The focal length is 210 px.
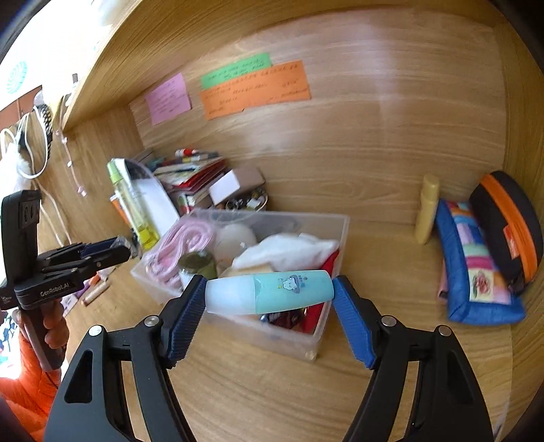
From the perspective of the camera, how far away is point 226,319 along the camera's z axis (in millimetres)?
178

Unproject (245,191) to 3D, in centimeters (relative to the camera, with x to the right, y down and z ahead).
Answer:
(-4.0, -6.0, 36.4)

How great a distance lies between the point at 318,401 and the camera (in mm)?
142

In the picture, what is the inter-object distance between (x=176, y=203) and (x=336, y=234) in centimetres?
29.1

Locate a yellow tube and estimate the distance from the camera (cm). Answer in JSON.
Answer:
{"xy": [427, 213], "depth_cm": 22.6}

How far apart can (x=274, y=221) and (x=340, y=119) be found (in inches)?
7.02

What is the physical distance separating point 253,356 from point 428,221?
28.2 cm

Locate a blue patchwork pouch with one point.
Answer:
(476, 272)

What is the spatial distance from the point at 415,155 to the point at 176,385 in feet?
1.424

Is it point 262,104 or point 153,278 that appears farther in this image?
point 262,104

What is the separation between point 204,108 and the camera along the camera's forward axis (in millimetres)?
347

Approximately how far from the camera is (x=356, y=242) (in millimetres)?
307

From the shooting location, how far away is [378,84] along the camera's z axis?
206 mm

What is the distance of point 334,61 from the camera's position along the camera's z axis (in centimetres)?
21.1

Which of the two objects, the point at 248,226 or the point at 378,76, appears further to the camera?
the point at 248,226

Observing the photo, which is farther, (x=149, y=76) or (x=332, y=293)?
(x=149, y=76)

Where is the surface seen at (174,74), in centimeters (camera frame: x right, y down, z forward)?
(-19.3, -31.1, 31.7)

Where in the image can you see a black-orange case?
(507, 228)

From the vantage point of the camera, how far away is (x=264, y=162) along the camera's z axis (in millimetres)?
368

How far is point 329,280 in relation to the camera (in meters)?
0.111
